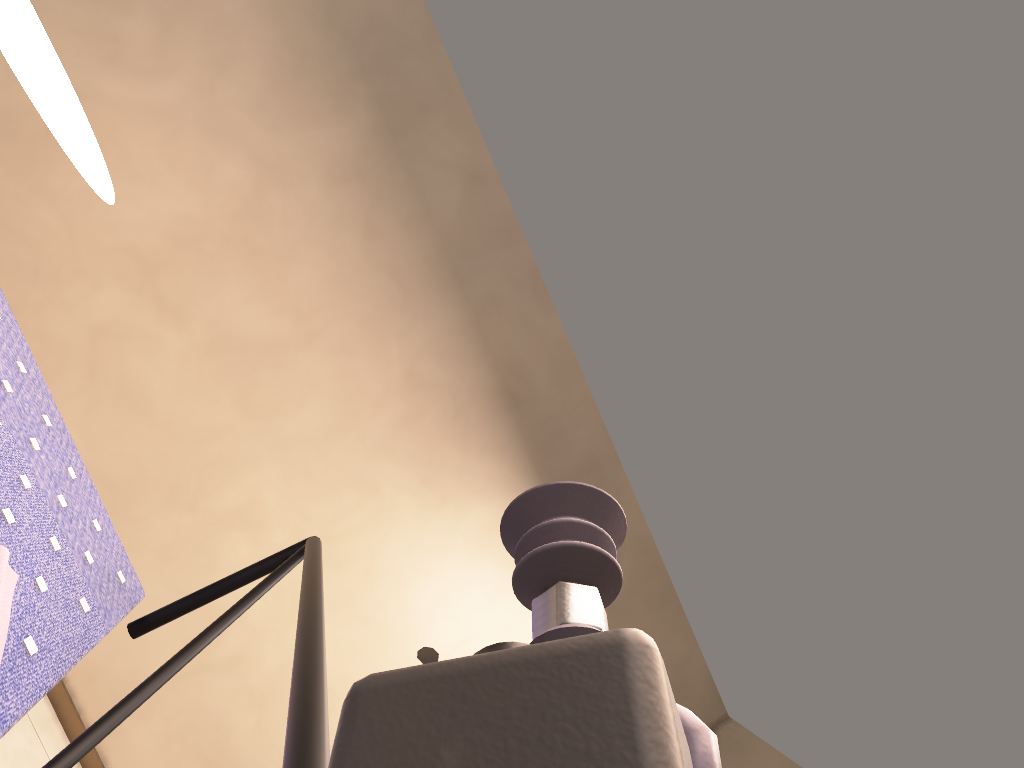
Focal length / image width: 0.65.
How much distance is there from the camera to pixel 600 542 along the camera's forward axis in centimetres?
12.2

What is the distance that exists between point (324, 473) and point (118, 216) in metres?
1.378

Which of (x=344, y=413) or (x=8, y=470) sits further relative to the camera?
(x=344, y=413)

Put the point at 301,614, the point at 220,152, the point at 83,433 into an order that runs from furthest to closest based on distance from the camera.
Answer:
the point at 220,152 → the point at 83,433 → the point at 301,614

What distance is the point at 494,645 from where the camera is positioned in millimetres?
68

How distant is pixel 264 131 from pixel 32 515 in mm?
2312

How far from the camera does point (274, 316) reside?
116.26 inches

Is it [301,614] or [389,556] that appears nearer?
[301,614]

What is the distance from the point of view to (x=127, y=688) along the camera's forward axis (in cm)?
270.5

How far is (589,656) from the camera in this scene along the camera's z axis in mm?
61

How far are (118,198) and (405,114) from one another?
130.1cm

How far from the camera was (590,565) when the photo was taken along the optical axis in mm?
116

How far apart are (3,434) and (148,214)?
1970 mm

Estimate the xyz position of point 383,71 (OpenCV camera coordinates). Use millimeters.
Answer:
(-606, -1473, 3159)

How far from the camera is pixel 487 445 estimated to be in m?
3.184

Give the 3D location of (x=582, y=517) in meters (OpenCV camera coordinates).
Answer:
(0.013, 0.025, 0.124)

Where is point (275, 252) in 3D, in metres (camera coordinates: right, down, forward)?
(-1.048, -0.583, 2.971)

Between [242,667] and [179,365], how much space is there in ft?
4.272

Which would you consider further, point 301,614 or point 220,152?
point 220,152

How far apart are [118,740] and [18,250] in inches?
79.01

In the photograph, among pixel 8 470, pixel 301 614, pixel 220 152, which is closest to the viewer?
pixel 301 614

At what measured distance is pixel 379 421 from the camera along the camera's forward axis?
305.1 cm

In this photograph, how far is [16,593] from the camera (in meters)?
0.982
